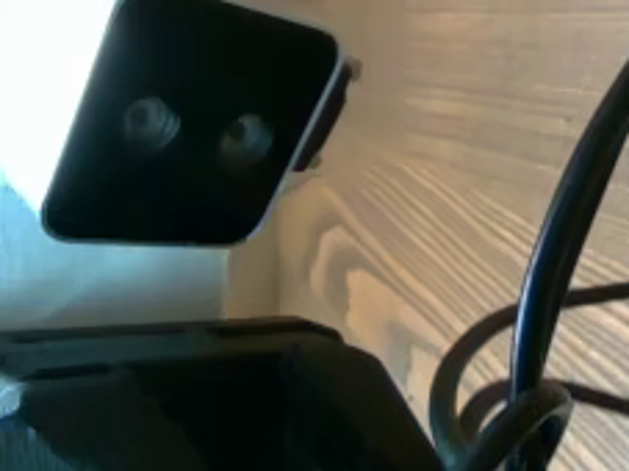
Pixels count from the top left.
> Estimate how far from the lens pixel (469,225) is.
It's roughly 48.4cm from the lens.
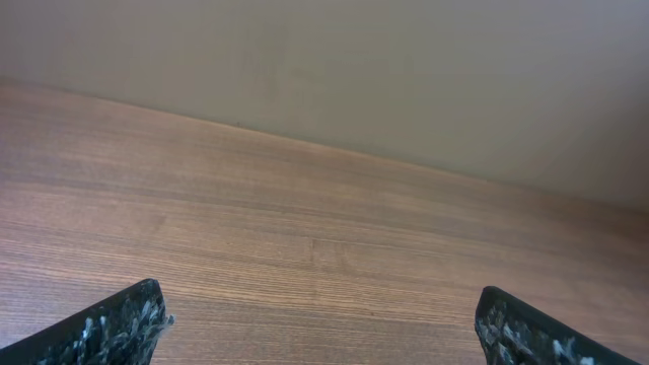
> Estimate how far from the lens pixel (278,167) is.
It's roughly 50.9cm from the lens.
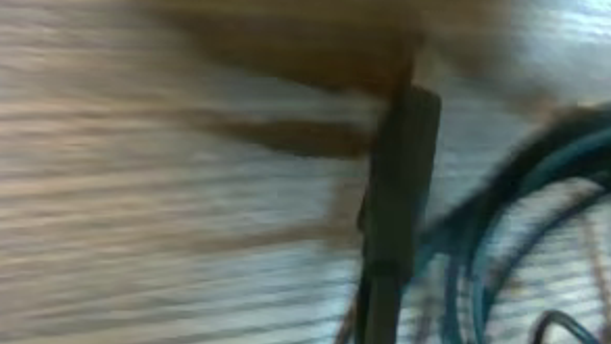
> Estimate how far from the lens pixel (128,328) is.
It's roughly 12.7cm from the lens.
